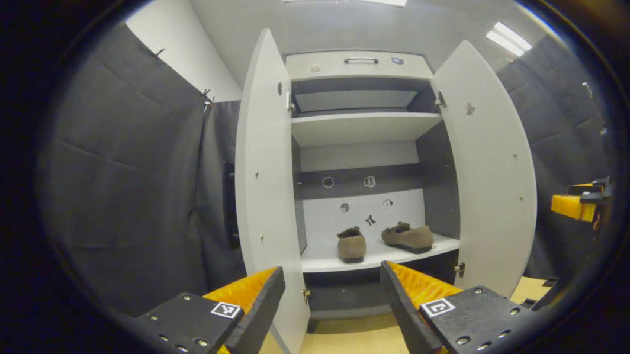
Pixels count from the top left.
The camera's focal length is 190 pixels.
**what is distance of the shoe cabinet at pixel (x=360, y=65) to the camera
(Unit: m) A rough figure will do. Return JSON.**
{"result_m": 0.53}

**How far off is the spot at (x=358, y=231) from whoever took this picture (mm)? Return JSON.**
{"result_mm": 580}

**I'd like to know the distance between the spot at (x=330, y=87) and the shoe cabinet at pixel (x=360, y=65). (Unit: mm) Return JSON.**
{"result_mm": 147}

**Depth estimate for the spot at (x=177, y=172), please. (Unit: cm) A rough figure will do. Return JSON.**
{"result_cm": 88}

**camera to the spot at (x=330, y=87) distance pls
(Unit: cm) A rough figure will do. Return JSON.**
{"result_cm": 61}

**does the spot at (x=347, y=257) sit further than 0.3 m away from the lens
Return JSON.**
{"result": true}

